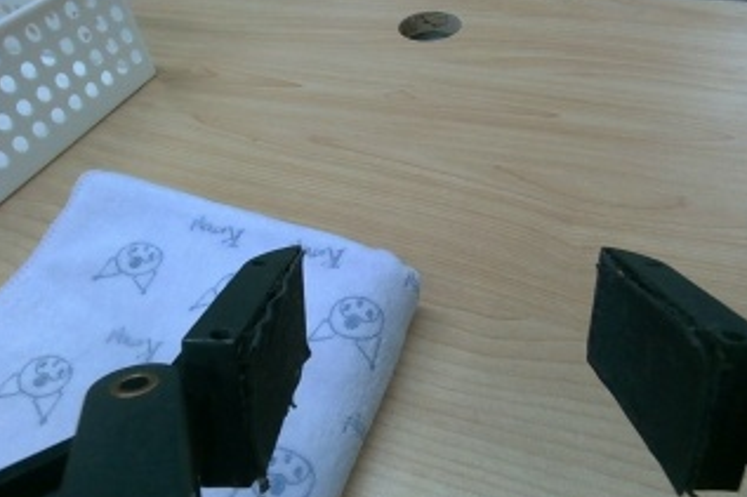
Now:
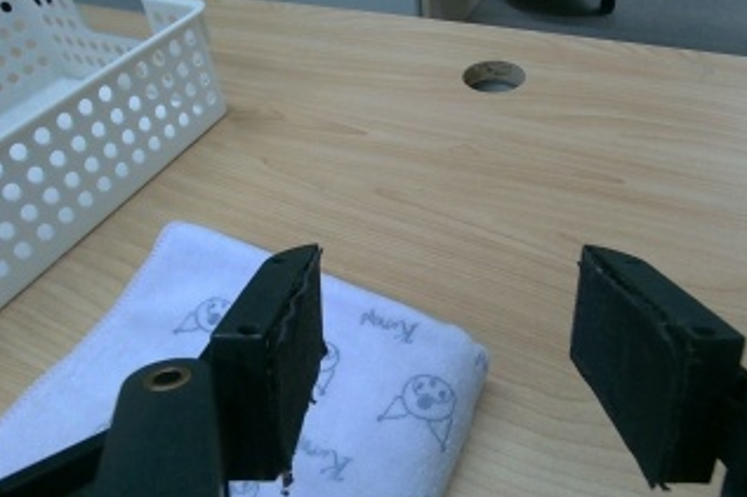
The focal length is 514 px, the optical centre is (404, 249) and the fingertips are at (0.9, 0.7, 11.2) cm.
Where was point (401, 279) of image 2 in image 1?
[335, 218]
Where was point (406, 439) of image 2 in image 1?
[333, 359]
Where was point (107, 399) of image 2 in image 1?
[21, 349]
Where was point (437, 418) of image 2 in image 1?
[364, 336]
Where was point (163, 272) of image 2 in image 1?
[82, 220]
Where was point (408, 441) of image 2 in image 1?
[335, 361]
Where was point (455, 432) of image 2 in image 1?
[385, 350]
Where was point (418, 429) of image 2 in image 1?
[345, 349]
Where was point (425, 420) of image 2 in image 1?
[352, 339]
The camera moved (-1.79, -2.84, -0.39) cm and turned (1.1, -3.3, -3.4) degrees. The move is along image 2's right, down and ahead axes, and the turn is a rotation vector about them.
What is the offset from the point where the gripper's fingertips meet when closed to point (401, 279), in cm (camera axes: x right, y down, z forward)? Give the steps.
Match in image 1: (335, 218)
Lens distortion: small
With the camera's turn undone = (335, 218) rotated by (-1.1, 3.3, 3.4) degrees = (367, 225)
Shift in y = 225 − 279 = -54 px
Pixels from centre = 225 − 249 = -24 px
Depth = (focal length × move down − pixels from centre × move ahead) ÷ shift = (514 × (-2.84) − (-24) × (-0.39)) ÷ (-54) = (-1459.76 − 9.36) ÷ (-54) = -1469.12 ÷ (-54) = 27.2 cm
Right of the camera = (x − centre x) × depth ÷ focal length = (401 − 404) × 27.2 ÷ 514 = -0.2 cm
Down from the camera = (y − centre y) × depth ÷ focal length = (279 − 249) × 27.2 ÷ 514 = 1.6 cm
From the fingertips = (right, down, depth) − fingertips = (-0.2, 1.6, 27.2) − (0.9, 0.7, 11.2) = (-1.1, 0.9, 16.0) cm
Between the fingers? no
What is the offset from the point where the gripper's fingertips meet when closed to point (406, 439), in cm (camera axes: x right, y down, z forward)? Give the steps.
Match in image 1: (333, 359)
Lens distortion: small
With the camera's turn undone = (333, 359) rotated by (-1.1, 3.3, 3.4) degrees = (356, 365)
Shift in y = 365 − 439 = -74 px
Pixels from centre = 365 − 249 = 116 px
Depth = (focal length × move down − pixels from centre × move ahead) ÷ shift = (514 × (-2.84) − 116 × (-0.39)) ÷ (-74) = (-1459.76 − (-45.24)) ÷ (-74) = -1414.52 ÷ (-74) = 19.1 cm
Right of the camera = (x − centre x) × depth ÷ focal length = (406 − 404) × 19.1 ÷ 514 = 0.1 cm
Down from the camera = (y − centre y) × depth ÷ focal length = (439 − 249) × 19.1 ÷ 514 = 7.1 cm
From the fingertips = (right, down, depth) − fingertips = (0.1, 7.1, 19.1) − (0.9, 0.7, 11.2) = (-0.8, 6.4, 7.9) cm
Between the fingers? no
